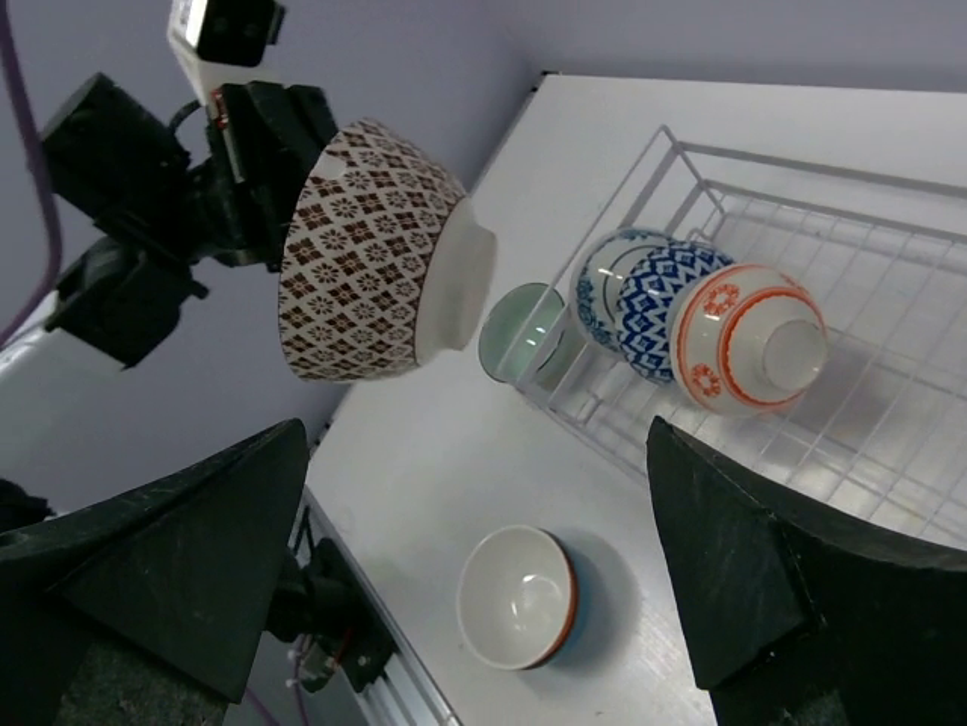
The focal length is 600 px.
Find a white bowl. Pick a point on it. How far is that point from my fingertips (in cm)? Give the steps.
Where the fingertips would meet: pixel (474, 433), depth ≈ 14.9 cm
White bowl: pixel (519, 598), depth ≈ 54.9 cm
Forward = object depth − fingertip depth = 54.9 − 14.9 = 40.0 cm
Right of the fingertips ≈ 2.7 cm
Down from the fingertips ≈ 20.3 cm
Total distance = √(forward² + right² + down²) = √(40.0² + 2.7² + 20.3²) = 44.9 cm
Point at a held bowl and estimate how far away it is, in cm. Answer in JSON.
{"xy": [378, 273], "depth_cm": 21.3}
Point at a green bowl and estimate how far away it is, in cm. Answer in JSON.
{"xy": [522, 330], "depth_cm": 64.6}
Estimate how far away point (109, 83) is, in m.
0.334
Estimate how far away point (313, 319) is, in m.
0.217
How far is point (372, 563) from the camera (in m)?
0.721
